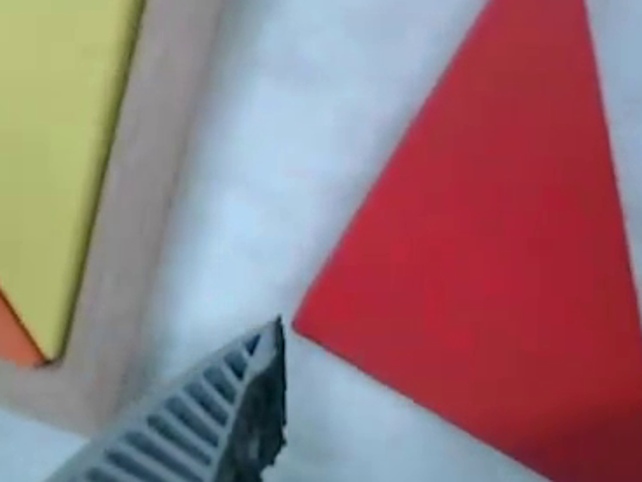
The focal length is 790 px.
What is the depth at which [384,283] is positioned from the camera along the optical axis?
0.12m

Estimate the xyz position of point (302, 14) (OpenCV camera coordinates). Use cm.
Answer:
(-0.3, -3.2, 11.2)

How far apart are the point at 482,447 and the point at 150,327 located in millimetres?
58

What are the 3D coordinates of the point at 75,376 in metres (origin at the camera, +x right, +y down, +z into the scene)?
(-0.040, 0.022, 0.131)

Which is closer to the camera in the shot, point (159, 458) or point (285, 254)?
point (159, 458)

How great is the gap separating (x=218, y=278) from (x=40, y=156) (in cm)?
3.3

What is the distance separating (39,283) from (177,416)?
36 millimetres

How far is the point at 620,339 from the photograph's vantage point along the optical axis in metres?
0.12

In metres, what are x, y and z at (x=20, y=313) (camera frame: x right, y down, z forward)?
(-0.048, 0.011, 0.126)

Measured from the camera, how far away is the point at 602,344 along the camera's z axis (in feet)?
0.39

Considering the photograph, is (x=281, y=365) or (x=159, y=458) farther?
(x=281, y=365)

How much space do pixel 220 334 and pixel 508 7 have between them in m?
0.07

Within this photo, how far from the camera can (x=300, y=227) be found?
12.2 centimetres

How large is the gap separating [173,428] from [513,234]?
55 millimetres

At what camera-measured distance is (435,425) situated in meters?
0.13

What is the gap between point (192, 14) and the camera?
110 millimetres

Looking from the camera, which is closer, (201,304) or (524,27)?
(524,27)

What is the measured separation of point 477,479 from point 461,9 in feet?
0.25

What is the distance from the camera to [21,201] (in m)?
0.12

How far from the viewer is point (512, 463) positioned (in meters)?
0.13

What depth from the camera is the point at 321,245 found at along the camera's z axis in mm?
122
